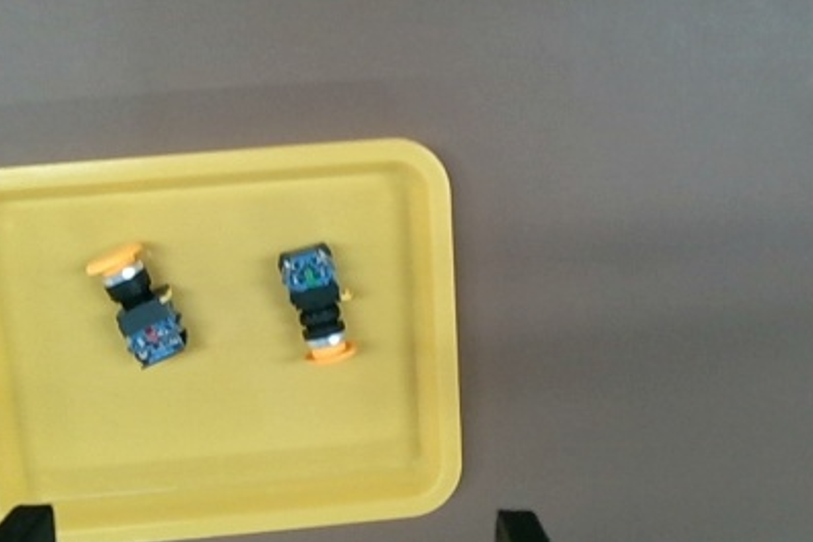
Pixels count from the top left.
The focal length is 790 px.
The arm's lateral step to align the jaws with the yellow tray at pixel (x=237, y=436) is 5.6 centimetres left.
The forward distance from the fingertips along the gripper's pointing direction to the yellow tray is 39.2 centimetres.
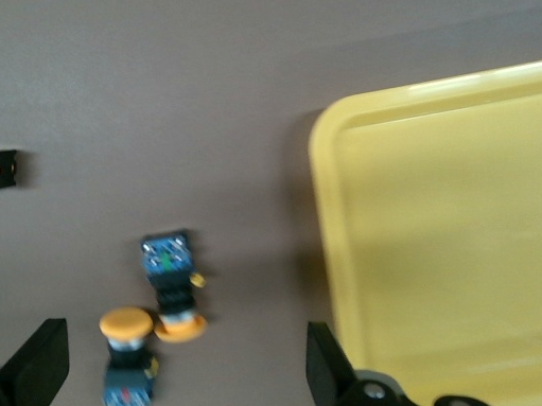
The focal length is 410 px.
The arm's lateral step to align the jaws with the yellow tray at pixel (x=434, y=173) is 18.0 centimetres right.
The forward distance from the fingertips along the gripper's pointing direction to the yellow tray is 15.9 centimetres.
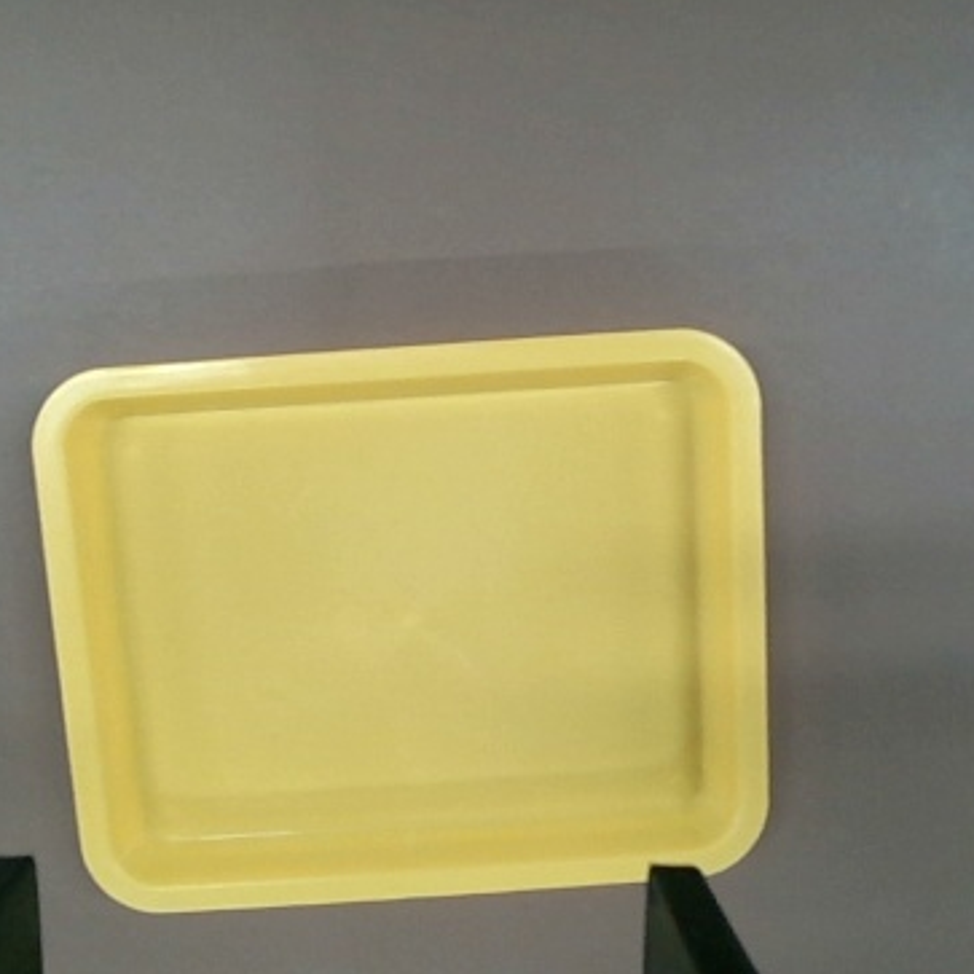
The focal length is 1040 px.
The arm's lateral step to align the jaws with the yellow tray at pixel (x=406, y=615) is 0.6 centimetres right.
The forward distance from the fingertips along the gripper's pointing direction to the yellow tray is 34.8 centimetres.
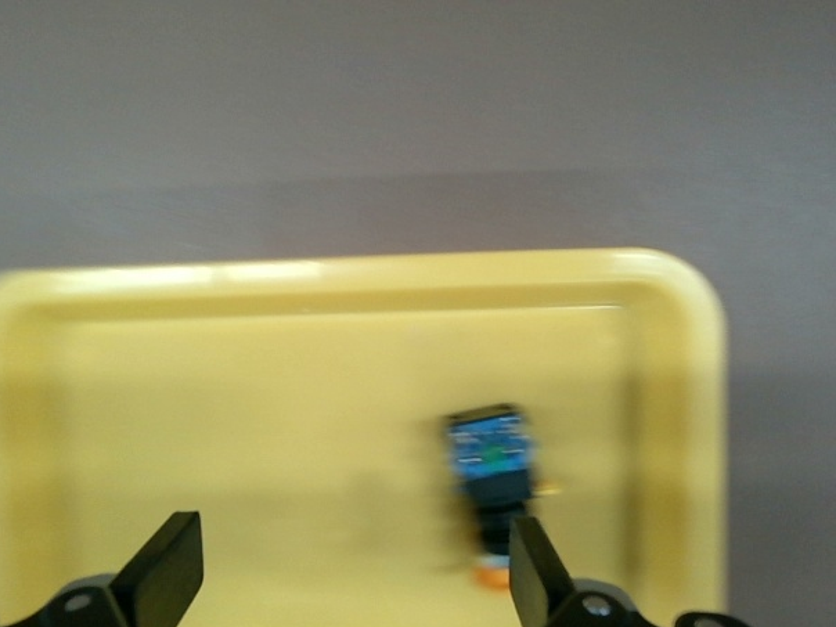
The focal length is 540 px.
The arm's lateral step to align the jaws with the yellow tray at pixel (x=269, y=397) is 5.0 centimetres left.
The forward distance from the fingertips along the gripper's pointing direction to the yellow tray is 9.9 centimetres.
